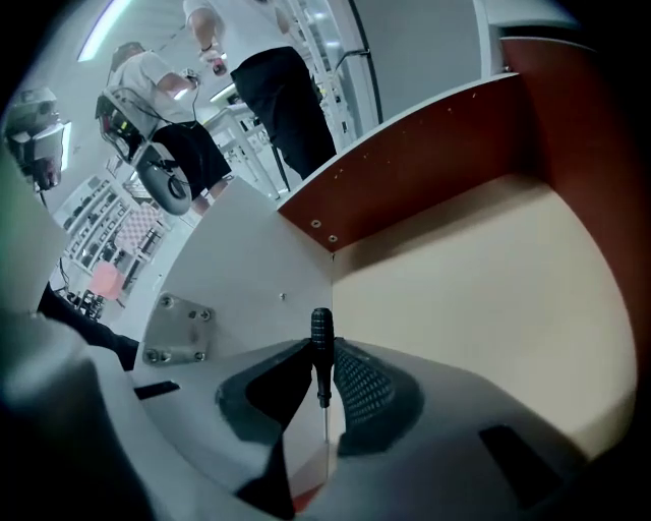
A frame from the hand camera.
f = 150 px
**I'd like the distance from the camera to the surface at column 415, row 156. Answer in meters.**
Around 0.109 metres.

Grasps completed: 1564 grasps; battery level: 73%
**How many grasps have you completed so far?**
1564 grasps

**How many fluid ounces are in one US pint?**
There are 16 US fluid ounces in one US pint.

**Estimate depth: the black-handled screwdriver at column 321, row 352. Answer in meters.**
Depth: 0.103 metres.

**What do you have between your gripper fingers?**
A black-handled screwdriver

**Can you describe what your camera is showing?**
A gripper holds a screwdriver over a pale surface beside a reddish-brown panel, with two people in white tops and dark bottoms and some white shelving in the bright room behind.

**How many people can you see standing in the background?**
There are two people standing in the background.

